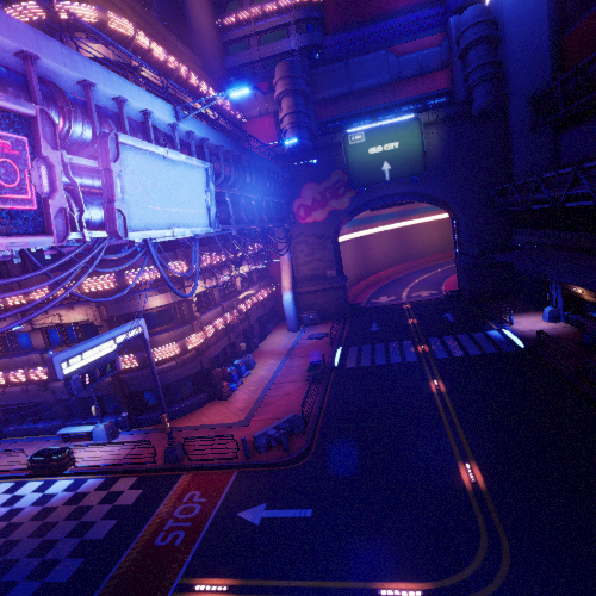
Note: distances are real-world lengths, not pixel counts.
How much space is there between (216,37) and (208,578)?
174 feet

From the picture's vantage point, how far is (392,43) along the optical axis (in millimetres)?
37319

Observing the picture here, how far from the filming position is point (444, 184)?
37.2m

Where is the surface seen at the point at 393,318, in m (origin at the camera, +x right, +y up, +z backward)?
(9.53, -2.10, -37.84)

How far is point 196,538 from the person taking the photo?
45.0ft

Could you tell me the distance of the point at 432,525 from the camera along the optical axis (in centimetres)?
1239

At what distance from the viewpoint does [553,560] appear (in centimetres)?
1045

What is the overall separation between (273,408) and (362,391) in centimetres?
546

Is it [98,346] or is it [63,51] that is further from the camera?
[98,346]

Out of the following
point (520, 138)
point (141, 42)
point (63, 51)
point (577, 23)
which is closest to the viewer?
point (63, 51)

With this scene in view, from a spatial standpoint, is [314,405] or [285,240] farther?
[285,240]

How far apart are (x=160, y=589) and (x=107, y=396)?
14707 mm

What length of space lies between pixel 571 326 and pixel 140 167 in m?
29.0

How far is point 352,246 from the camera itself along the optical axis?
5507 cm

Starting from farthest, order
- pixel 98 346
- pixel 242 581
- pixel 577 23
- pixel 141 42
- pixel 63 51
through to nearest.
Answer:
pixel 577 23 → pixel 141 42 → pixel 98 346 → pixel 242 581 → pixel 63 51

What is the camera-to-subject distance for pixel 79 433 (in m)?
24.1

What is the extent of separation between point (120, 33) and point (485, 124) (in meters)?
30.8

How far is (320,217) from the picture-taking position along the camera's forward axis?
40058mm

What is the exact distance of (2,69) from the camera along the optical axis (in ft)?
28.8

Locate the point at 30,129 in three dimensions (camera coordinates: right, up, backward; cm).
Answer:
(-591, 372, -846)

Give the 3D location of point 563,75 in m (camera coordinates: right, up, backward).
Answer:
(18.95, 15.86, -27.25)

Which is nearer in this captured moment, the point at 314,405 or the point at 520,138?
the point at 314,405

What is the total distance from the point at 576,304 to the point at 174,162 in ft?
91.5
